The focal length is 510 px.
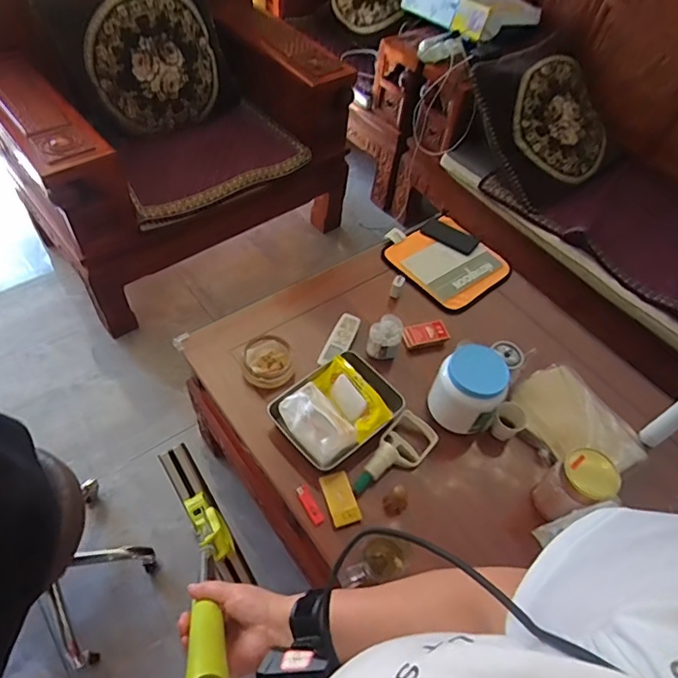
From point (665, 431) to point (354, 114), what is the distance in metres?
1.771

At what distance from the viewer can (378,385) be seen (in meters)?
1.116

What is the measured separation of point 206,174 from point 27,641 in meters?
1.391

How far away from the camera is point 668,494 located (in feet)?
3.454

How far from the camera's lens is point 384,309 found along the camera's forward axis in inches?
55.47

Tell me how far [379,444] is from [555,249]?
971mm

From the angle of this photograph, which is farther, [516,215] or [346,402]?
[516,215]

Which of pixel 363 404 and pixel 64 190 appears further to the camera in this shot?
pixel 64 190

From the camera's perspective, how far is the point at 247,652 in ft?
1.657

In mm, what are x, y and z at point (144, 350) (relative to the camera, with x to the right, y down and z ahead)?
(-647, 39, 1712)

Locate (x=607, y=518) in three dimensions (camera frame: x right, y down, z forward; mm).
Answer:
(174, 117, 334)

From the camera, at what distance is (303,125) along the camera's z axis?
1.831 meters

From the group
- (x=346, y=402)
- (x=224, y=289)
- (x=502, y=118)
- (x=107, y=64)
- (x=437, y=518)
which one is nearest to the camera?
(x=437, y=518)

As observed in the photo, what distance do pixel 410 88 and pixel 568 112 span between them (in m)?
0.607

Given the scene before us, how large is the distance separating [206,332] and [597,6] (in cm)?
216.1

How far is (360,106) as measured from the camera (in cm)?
222.8

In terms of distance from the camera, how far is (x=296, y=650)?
1.493ft

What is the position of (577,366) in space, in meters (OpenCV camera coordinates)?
(0.592, 0.067, 1.274)

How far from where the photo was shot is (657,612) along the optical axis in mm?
203

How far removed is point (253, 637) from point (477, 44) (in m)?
2.171

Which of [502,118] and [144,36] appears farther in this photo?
[502,118]

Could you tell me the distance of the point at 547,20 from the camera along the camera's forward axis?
2294 mm

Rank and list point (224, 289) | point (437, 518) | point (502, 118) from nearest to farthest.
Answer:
point (437, 518) → point (502, 118) → point (224, 289)
